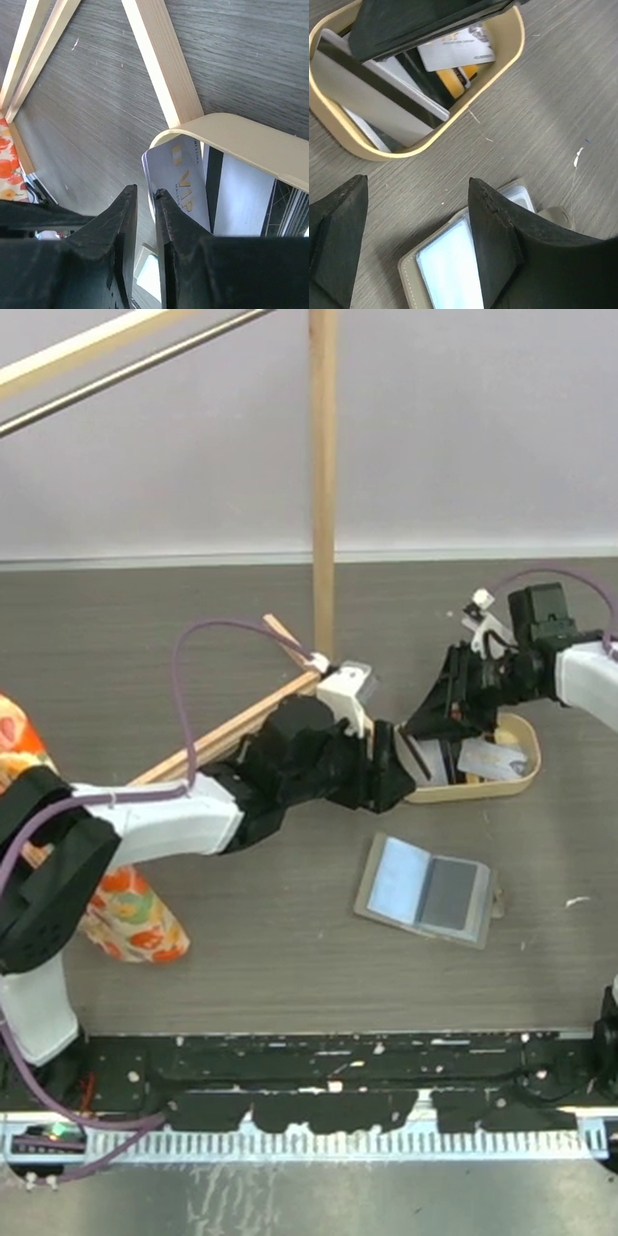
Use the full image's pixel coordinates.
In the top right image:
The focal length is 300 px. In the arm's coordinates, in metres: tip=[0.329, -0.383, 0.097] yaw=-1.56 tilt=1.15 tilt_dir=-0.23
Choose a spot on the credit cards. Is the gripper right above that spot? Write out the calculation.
Credit cards: pixel (385, 98)
Spot straight below the gripper: (369, 192)
Gap right in the picture ≈ -0.004 m
Gap up in the picture ≈ 0.058 m
Picture right, in the arm's axes = (cos(yaw), sin(yaw)) = (cos(-1.56), sin(-1.56)) = (0.011, -1.000)
Picture up, in the arm's axes = (-sin(yaw), cos(yaw)) = (1.000, 0.011)
Move = gap right × picture right + gap up × picture up = -0.004 × (0.011, -1.000) + 0.058 × (1.000, 0.011) = (0.058, 0.005) m
Target = tip + move = (0.329, -0.383) + (0.058, 0.005) = (0.387, -0.378) m
Length of the move = √(0.058² + 0.005²) = 0.058 m
Lined up (within 0.02 m)? 0.058 ≥ 0.02, so no
